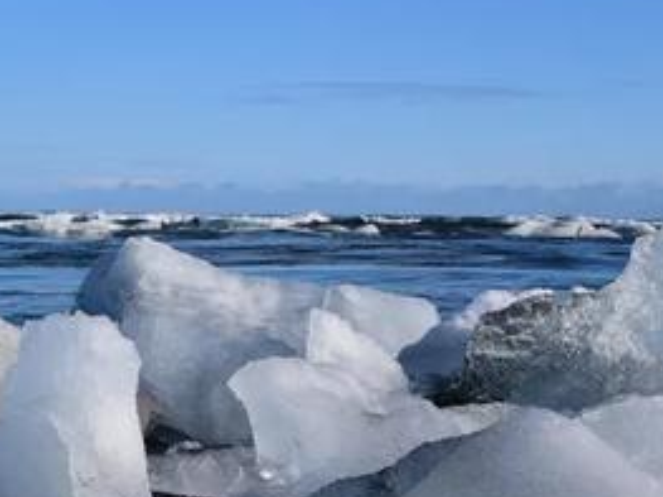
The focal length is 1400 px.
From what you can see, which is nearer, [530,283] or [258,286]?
[258,286]

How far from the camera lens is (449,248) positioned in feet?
78.8

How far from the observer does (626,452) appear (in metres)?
2.75

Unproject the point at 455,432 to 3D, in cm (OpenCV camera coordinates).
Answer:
(29, 43, 326)

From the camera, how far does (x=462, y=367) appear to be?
192 inches

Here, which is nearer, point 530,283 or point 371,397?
point 371,397

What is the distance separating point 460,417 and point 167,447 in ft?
4.30

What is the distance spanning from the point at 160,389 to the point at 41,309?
5625 millimetres

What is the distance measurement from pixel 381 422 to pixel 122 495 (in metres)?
0.65

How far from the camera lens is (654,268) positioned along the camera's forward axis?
4734 mm

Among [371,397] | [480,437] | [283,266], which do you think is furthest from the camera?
[283,266]

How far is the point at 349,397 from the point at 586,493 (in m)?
1.04

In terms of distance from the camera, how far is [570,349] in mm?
4625

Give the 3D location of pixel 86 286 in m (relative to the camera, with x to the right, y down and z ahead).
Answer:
(-0.88, 0.14, 5.14)

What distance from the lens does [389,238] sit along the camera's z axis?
97.4 feet

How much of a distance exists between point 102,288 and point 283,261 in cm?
1437

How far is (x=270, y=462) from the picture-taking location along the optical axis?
3.02 metres

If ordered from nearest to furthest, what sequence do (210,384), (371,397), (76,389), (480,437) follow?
(480,437) → (76,389) → (371,397) → (210,384)

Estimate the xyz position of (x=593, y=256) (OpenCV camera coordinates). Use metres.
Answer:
(4.12, 0.12, 21.85)

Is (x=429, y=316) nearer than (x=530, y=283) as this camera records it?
Yes

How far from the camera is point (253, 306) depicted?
4761 mm

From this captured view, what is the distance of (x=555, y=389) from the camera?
15.1 ft

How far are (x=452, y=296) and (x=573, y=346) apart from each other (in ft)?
22.1
